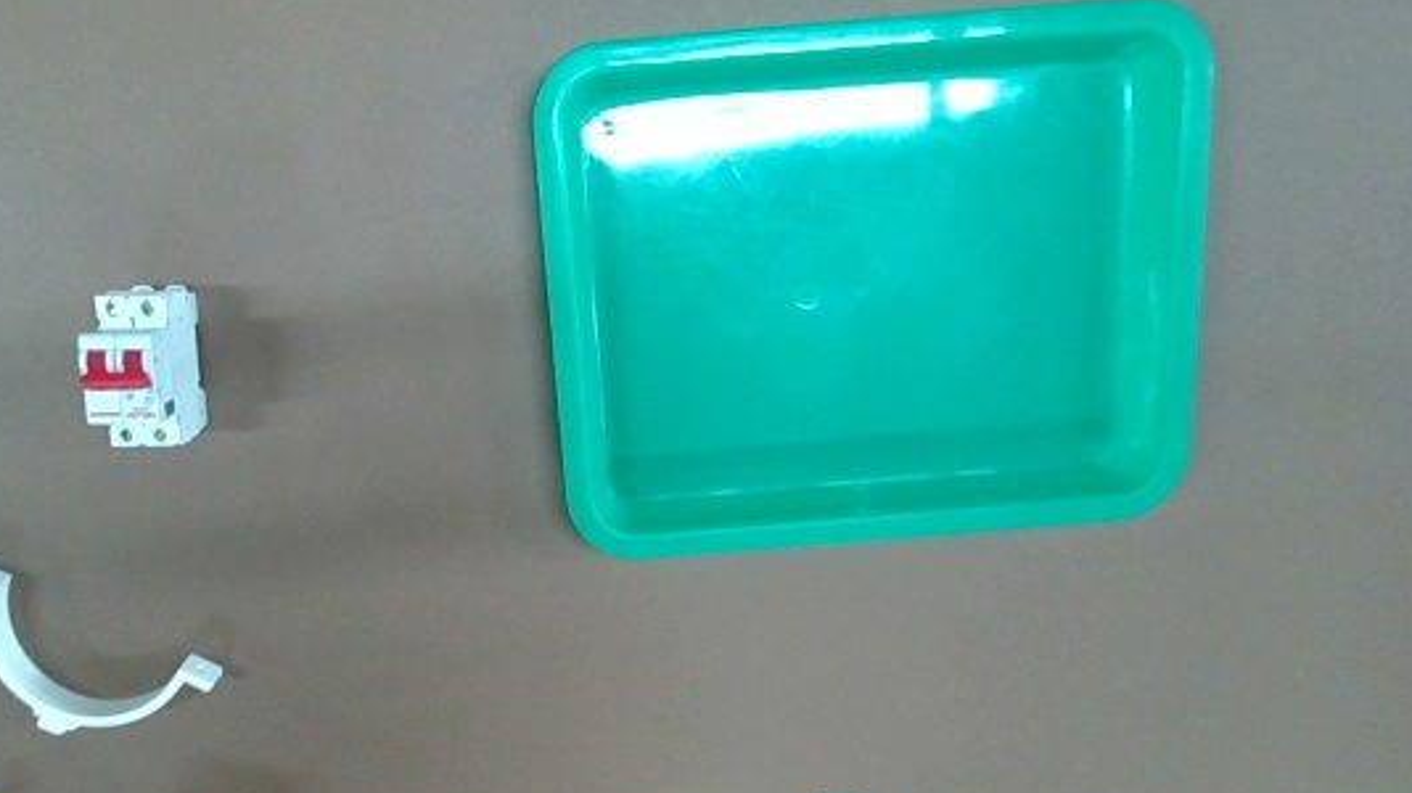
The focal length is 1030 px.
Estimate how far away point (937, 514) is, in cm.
55.5
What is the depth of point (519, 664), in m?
0.600
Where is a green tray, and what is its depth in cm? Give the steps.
Pixel: (876, 265)
Endpoints: (551, 307), (1202, 252)
Span in pixels = √((1202 − 551)² + (307 − 252)²) = 653 px
Actual span ≈ 33.7 cm
Depth = focal length × actual span / span in pixels = 1030 × 33.7 / 653 = 53.2 cm
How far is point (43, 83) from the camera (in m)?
0.520
